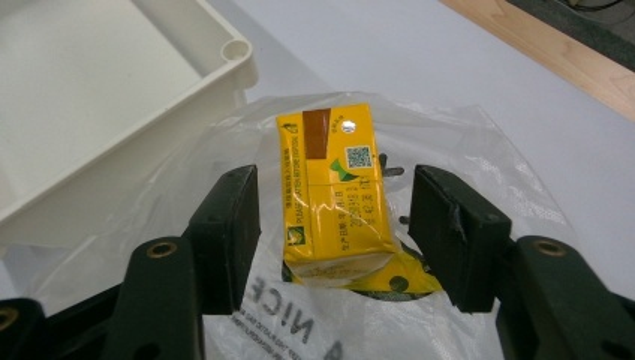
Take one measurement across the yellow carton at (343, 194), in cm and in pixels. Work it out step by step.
Actual span ≈ 3.8 cm
Opposite edges: (283, 206), (382, 187)
Span in the image = √((382 - 283)² + (206 - 187)²) = 101 px
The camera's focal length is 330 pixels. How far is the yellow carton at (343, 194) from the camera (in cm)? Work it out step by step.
Distance = focal length × actual span / span in the image = 330 × 3.8 / 101 = 12.4 cm
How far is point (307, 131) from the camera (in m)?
0.134
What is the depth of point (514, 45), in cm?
30.7
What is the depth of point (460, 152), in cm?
18.8
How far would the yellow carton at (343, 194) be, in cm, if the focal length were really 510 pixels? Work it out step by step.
Distance = focal length × actual span / span in the image = 510 × 3.8 / 101 = 19.2 cm
